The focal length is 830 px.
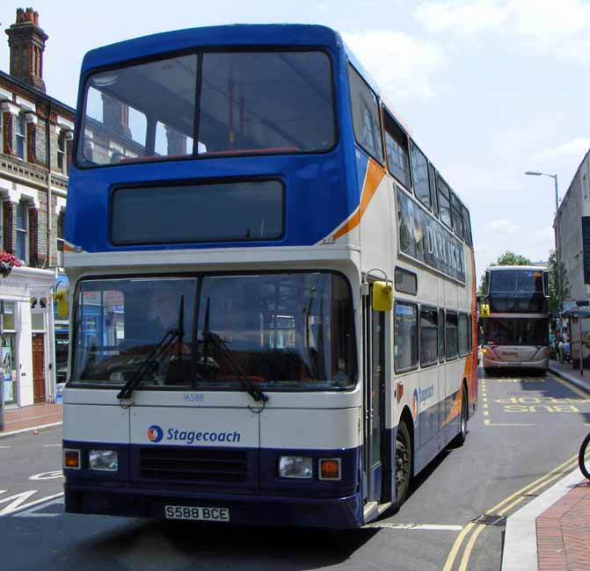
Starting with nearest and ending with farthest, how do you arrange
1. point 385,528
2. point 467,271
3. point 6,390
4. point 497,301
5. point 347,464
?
point 347,464
point 385,528
point 467,271
point 6,390
point 497,301

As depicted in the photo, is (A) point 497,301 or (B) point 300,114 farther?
(A) point 497,301

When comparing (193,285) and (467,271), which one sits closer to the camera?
(193,285)

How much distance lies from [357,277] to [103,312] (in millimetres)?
2254

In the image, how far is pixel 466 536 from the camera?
8.21 meters

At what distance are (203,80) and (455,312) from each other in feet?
24.8

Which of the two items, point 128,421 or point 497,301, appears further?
point 497,301

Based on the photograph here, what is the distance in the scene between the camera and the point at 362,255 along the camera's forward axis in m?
7.22

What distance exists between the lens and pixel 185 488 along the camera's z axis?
271 inches

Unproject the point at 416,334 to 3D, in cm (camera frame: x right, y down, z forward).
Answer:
(144, 58, 992)

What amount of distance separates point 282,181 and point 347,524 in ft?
9.42

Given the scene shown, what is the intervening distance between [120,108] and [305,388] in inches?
129

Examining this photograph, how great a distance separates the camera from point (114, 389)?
7160 mm

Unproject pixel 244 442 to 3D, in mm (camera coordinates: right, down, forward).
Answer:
(-410, 1283, 6820)

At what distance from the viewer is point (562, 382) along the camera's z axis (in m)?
32.7

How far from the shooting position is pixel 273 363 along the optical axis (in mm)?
6863

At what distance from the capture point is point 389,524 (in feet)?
28.5

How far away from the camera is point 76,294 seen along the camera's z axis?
751 centimetres

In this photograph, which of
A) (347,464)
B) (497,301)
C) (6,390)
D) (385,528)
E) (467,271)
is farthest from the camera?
(497,301)

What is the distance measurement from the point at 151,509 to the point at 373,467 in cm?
204

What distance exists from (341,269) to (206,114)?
1.82 metres

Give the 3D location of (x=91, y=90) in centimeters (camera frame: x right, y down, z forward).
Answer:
(-194, -186, 796)

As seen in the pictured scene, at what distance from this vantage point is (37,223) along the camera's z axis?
91.5ft
